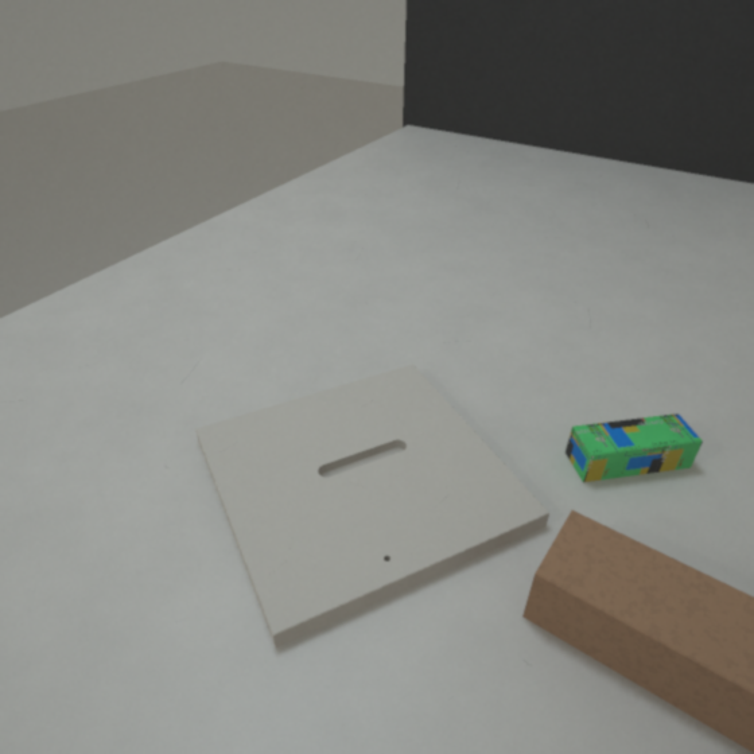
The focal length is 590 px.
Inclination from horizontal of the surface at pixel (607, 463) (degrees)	90
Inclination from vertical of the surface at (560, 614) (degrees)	0
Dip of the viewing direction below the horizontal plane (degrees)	38
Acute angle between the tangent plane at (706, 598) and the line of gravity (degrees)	90
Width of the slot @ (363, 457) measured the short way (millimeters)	12
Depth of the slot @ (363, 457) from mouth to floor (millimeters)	8
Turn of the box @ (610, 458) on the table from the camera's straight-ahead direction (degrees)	80
